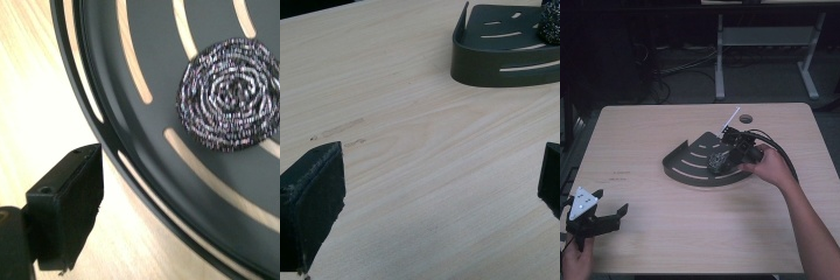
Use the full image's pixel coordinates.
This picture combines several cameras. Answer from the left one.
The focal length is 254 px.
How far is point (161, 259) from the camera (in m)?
0.16
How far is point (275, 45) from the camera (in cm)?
16.0
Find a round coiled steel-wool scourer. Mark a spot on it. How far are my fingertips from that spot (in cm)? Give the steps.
Where the fingertips would meet: at (187, 159), depth ~ 11.2 cm
Round coiled steel-wool scourer: at (234, 92), depth ~ 12.3 cm
Forward = object depth - fingertip depth = 12.3 - 11.2 = 1.1 cm
Right of the fingertips ~ 2.3 cm
Down from the fingertips ~ -3.2 cm
Total distance = sqrt(forward**2 + right**2 + down**2) = sqrt(1.1**2 + 2.3**2 + (-3.2)**2) = 4.1 cm
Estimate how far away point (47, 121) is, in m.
0.18
